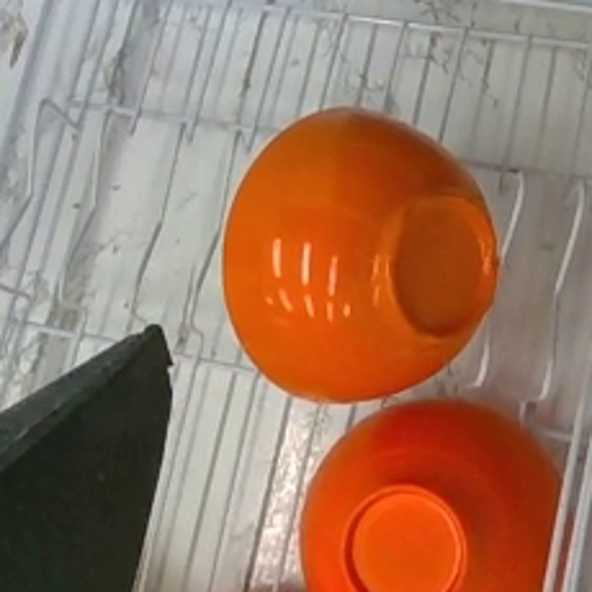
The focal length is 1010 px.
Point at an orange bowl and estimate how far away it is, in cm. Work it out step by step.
Pixel: (361, 238)
Endpoints: (361, 111), (361, 400)
Size in pixels = 400 - 111 = 289 px
True size ≈ 10.7 cm
Distance = focal length * true size / size in pixels = 1010 * 10.7 / 289 = 37.4 cm
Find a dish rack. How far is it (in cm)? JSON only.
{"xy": [122, 27], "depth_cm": 52.5}
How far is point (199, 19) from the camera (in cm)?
51.7
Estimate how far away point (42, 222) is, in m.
0.51
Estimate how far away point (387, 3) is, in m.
0.50
